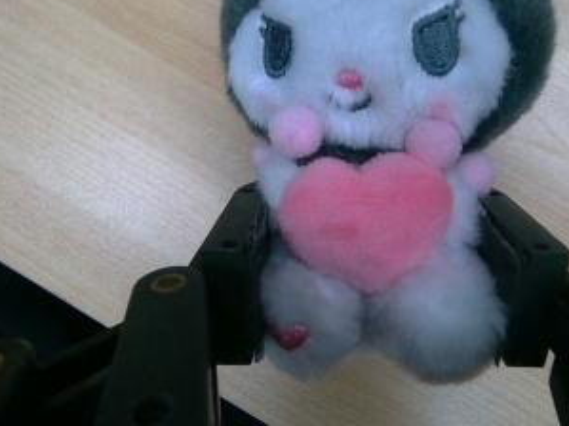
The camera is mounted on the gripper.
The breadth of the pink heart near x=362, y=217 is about 2.7 cm.
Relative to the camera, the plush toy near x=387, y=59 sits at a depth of 6.6 cm.
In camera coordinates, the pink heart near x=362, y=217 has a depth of 6.6 cm.
